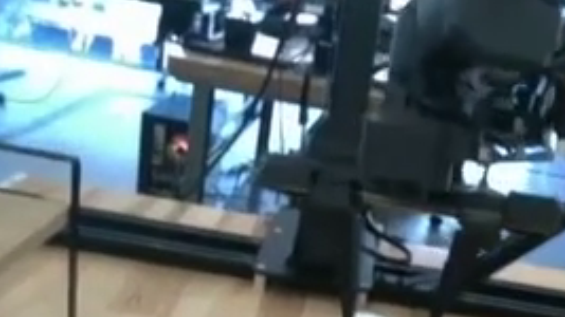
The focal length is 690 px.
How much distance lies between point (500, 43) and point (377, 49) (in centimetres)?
33.1

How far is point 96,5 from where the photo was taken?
4.377 metres

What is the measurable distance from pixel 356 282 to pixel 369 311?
0.309 meters

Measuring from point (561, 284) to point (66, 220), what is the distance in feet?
1.976

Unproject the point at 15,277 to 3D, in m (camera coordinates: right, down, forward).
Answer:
(-0.245, 0.114, 0.677)

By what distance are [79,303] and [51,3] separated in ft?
13.330

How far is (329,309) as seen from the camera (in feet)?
2.270

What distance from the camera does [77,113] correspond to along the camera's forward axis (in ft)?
13.455

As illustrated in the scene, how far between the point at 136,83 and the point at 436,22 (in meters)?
4.214

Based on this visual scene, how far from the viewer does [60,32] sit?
445.8 centimetres

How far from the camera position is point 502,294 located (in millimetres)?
747

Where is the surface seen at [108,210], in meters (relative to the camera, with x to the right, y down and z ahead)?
(-0.197, 0.063, 0.836)

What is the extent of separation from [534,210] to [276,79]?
166.0cm

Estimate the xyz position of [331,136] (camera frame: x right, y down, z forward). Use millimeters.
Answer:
(50, -21, 678)

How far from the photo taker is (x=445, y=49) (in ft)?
1.191

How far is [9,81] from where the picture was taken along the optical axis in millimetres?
4502

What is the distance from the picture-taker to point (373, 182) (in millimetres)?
394

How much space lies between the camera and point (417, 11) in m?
0.399
